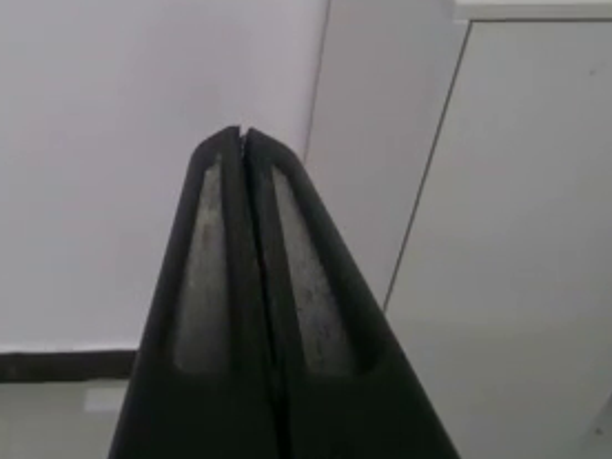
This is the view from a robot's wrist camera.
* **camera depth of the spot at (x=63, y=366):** 1.137 m
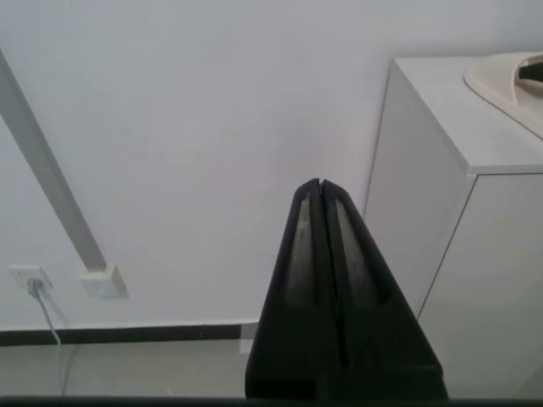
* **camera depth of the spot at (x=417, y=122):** 0.492 m
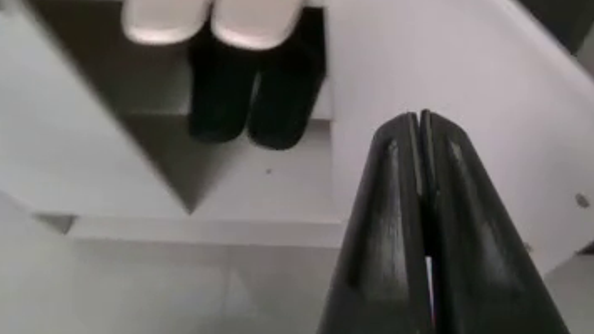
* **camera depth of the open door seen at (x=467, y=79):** 0.352 m
